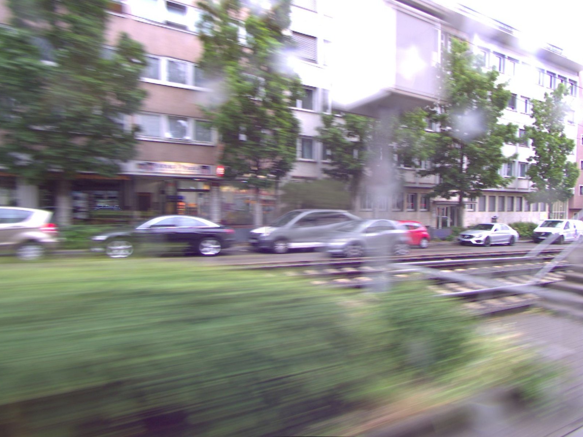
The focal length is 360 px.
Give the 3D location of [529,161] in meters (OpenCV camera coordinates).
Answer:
(24.29, -5.55, 35.18)

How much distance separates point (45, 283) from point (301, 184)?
683 inches

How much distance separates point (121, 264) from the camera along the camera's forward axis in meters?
10.0

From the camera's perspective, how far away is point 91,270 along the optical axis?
8427mm

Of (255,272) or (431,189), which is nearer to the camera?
(255,272)

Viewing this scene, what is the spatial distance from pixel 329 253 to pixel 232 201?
9446 millimetres

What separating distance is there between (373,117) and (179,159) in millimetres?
17570

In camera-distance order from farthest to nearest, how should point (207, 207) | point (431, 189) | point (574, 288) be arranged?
point (431, 189)
point (207, 207)
point (574, 288)

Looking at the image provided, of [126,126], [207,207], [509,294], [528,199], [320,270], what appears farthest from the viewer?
[528,199]

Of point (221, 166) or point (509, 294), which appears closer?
point (509, 294)

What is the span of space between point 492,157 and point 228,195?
1821cm

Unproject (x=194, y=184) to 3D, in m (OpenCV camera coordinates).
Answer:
(-6.46, -2.18, 24.61)

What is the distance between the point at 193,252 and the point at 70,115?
598 centimetres

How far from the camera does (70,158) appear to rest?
13.2 metres

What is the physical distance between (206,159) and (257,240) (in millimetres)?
7379

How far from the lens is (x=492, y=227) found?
2166cm

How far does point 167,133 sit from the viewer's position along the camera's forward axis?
19393 mm

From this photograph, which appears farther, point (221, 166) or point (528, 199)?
point (528, 199)

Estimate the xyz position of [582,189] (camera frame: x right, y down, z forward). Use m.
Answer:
(34.23, -3.25, 40.17)

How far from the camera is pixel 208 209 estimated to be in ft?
68.5

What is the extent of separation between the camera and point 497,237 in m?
21.6

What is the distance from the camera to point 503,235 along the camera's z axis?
22.1 metres

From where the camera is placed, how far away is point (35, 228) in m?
11.1
